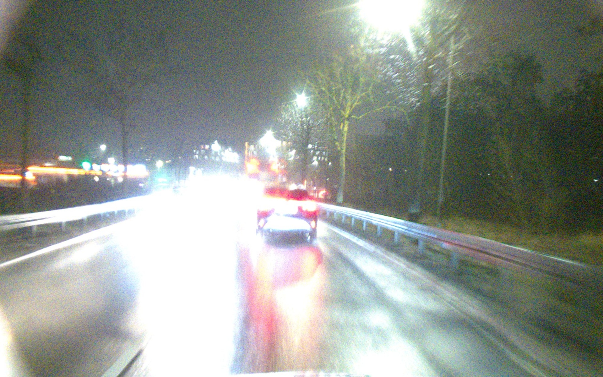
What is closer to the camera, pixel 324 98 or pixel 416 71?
pixel 416 71

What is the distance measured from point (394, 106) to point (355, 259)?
624 inches

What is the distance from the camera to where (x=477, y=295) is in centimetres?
702

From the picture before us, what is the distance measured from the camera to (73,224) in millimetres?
17649

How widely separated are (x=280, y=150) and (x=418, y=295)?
43316 mm

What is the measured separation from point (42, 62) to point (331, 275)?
996 centimetres

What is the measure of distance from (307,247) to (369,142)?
1216 inches

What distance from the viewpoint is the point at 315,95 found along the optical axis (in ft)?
90.6

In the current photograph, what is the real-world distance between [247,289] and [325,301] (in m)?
1.31

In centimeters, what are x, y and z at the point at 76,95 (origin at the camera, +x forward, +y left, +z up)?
(2430, 1104, 413)

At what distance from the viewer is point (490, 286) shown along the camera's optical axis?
7.66 meters

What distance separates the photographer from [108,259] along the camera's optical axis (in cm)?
1040

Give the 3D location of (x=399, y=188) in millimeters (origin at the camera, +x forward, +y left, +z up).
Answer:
(42814, -7858, -218)

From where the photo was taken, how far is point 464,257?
434 inches

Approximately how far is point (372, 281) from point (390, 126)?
52160 millimetres

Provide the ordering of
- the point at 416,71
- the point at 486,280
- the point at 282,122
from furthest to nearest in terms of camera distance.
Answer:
the point at 282,122 → the point at 416,71 → the point at 486,280

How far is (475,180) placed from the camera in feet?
112

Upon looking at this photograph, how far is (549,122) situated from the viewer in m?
37.7

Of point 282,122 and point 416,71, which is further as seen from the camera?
point 282,122

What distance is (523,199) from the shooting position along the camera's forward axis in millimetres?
21994

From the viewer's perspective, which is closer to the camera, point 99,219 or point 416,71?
point 416,71

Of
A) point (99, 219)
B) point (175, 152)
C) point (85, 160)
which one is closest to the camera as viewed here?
point (99, 219)

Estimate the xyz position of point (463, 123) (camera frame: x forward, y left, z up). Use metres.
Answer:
(42.71, -13.22, 4.97)
